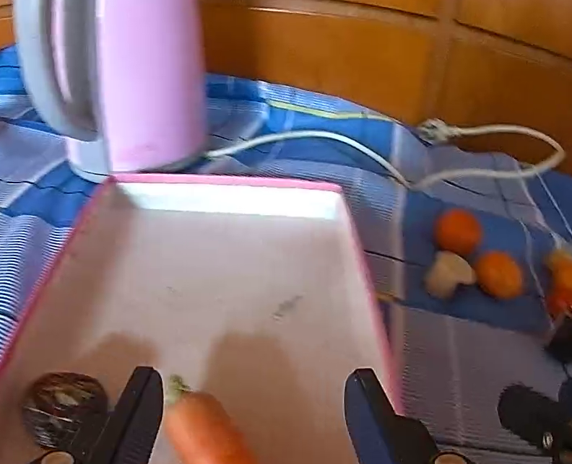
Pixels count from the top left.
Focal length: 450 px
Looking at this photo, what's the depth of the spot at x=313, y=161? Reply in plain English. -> That's 42.4 cm.
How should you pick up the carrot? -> Close the jaws gently around its sides, then lift it slowly so it doesn't slip.
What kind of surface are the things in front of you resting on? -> They are on a surface covered with a blue and white patterned cloth.
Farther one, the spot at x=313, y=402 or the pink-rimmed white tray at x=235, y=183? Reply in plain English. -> The pink-rimmed white tray at x=235, y=183 is deeper.
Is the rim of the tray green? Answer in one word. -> Pink
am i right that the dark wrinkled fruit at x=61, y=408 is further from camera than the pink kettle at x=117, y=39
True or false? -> false
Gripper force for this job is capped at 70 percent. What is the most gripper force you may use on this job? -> 70 percent
